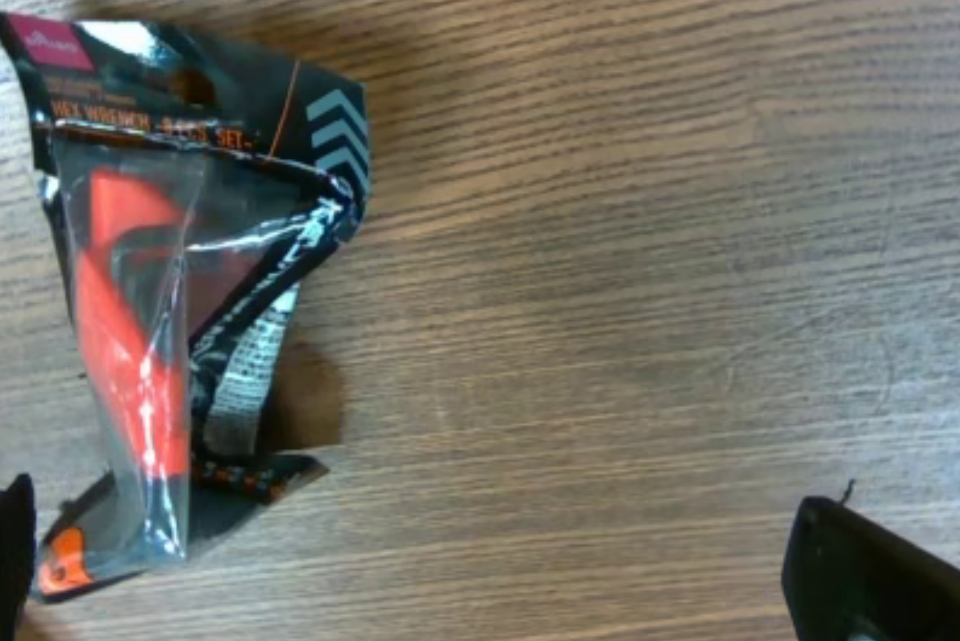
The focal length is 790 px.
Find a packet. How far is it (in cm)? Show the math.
Pixel: (199, 134)
Edges: (171, 24), (214, 542)
Apparent size = √((214 - 171)² + (542 - 24)²) = 520 px
Actual size ≈ 10.7 cm
Distance = focal length × actual size / apparent size = 790 × 10.7 / 520 = 16.3 cm
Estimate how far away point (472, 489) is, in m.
0.197
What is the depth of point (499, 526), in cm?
20.0
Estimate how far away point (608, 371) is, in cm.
18.4
